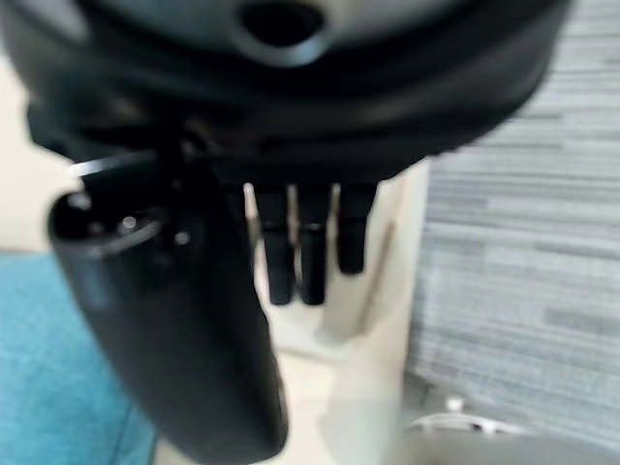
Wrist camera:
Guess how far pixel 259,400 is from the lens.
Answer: 86 millimetres
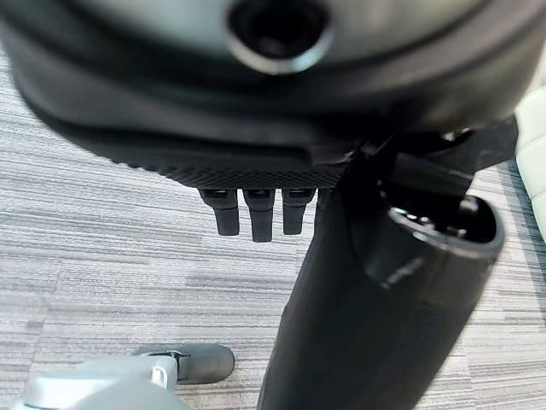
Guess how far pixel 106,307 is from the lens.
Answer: 517 millimetres
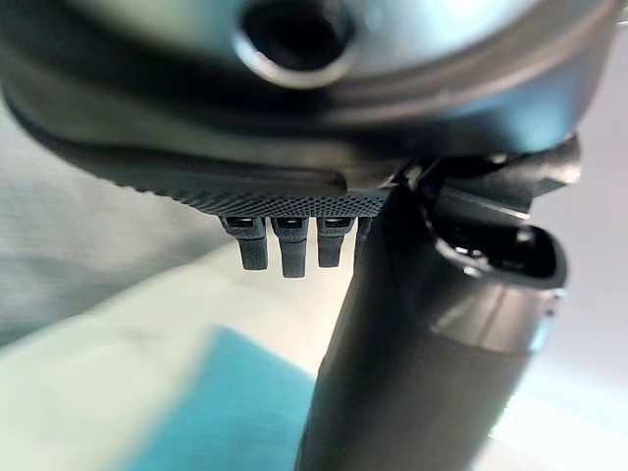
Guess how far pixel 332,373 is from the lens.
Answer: 83 millimetres
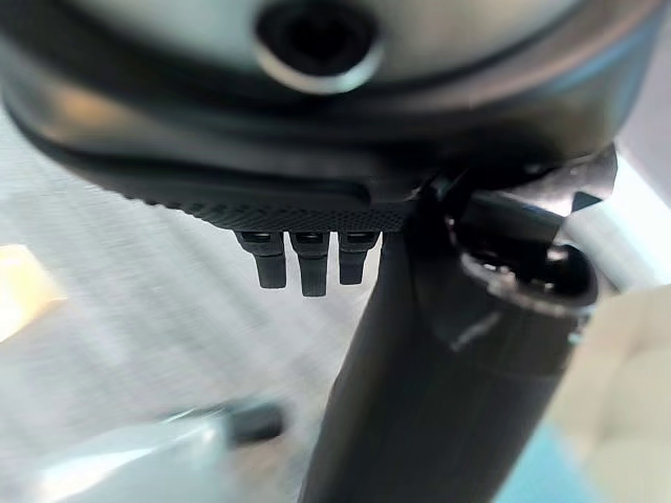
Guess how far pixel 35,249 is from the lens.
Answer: 504 millimetres
